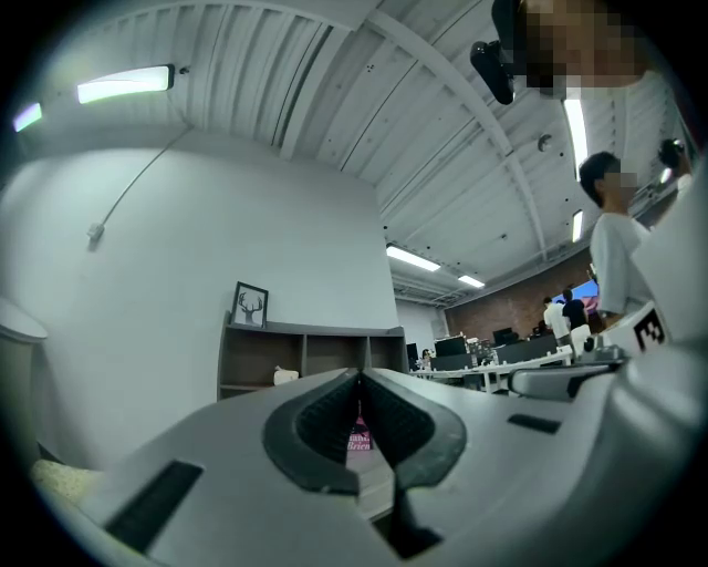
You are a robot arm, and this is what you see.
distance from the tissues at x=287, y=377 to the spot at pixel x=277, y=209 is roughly 1.0 metres
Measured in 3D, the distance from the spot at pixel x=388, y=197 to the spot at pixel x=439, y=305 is 4.2 metres.
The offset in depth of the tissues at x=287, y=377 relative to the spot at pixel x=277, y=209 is -0.4 metres.
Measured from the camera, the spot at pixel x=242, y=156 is 1.0 metres away.
